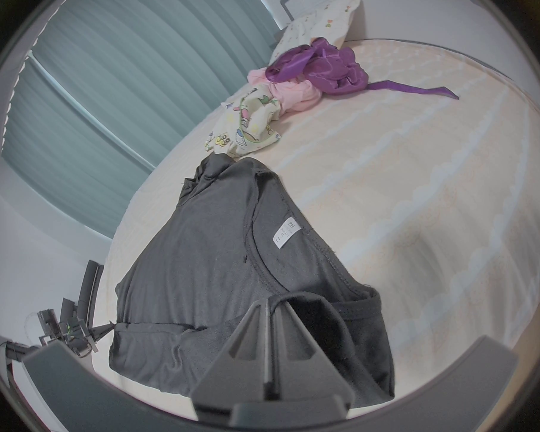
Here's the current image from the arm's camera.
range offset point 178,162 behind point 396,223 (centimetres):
51.0
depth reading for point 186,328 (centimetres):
15.3
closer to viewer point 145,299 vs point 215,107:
point 145,299
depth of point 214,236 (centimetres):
21.3
